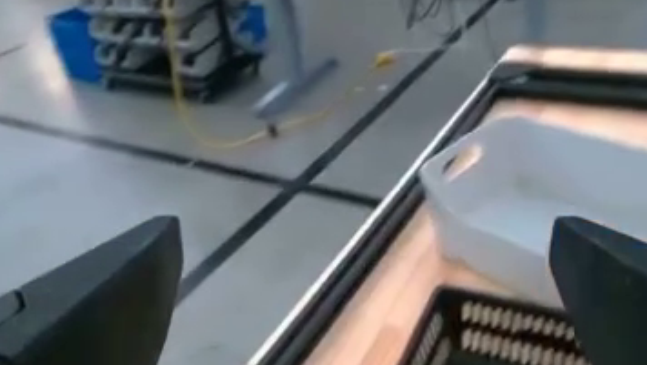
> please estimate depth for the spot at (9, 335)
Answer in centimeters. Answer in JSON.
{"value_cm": 6.5}
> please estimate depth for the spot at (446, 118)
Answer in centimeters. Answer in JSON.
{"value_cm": 257.3}
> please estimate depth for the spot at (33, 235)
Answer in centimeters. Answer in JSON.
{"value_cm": 225.5}
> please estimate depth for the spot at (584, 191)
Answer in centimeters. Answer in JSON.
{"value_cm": 54.1}
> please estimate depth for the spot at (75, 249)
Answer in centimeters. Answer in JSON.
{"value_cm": 213.2}
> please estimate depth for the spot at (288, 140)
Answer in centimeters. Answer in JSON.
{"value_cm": 262.2}
